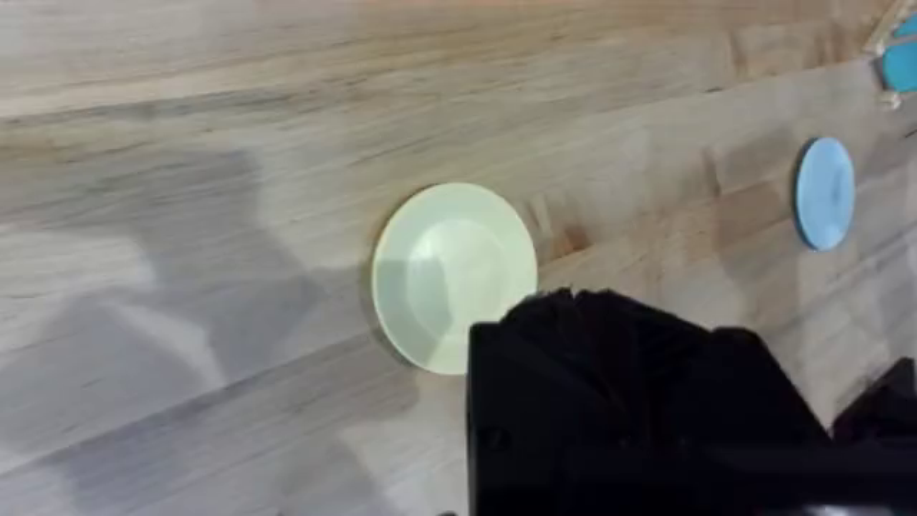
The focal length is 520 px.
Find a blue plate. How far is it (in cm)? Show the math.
Location: (826, 187)
Edges: (825, 138), (825, 250)
Size in pixels = 250 - 138 = 112 px
Physical size ≈ 11.4 cm
Distance from the camera = focal length * physical size / size in pixels = 520 * 11.4 / 112 = 52.9 cm
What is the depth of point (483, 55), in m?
0.33
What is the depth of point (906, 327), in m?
0.67
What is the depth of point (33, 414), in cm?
21.5
